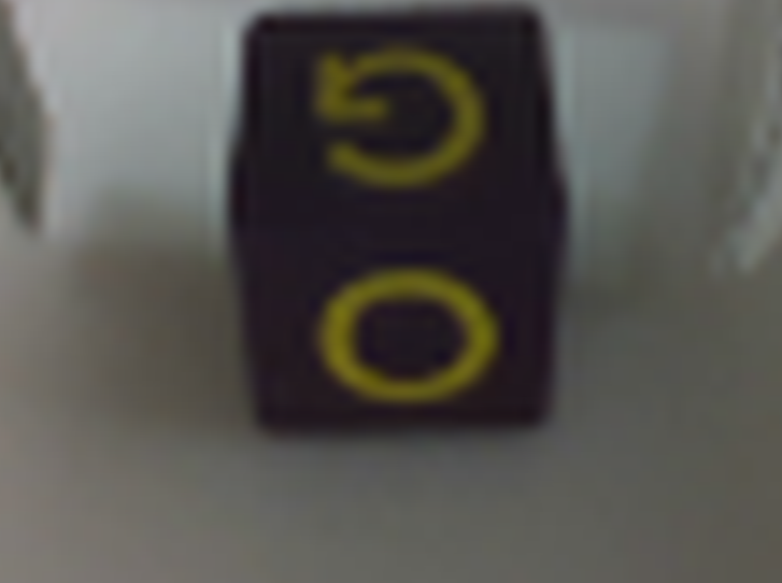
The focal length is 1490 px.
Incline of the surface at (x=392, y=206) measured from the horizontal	10 deg
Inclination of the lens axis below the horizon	52 deg
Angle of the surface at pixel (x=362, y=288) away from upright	3 deg
